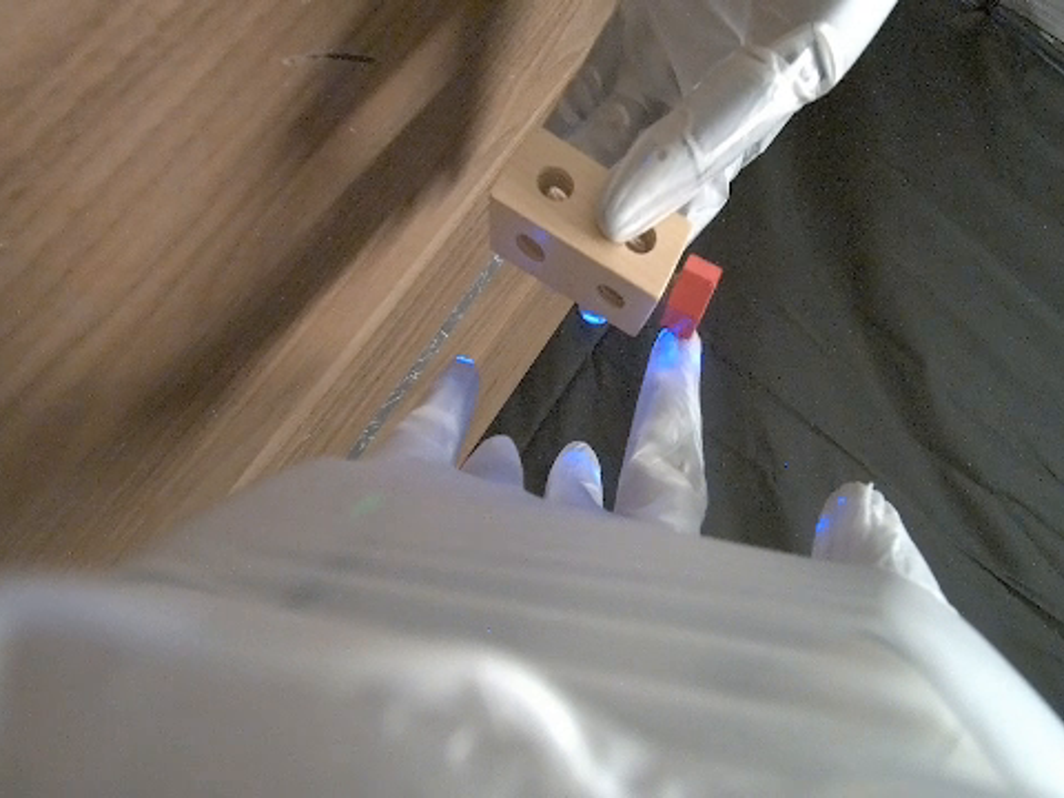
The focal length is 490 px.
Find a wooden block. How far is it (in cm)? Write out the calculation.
Position in the image: (610, 275)
Edges: (500, 179), (665, 283)
Size in the image = sqrt((665 - 500)^2 + (283 - 179)^2) = 195 px
True size ≈ 5.7 cm
Depth = focal length * true size / size in the image = 490 * 5.7 / 195 = 14.3 cm
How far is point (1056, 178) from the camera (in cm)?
80.9
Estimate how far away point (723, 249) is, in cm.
70.1
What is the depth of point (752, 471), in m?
0.633
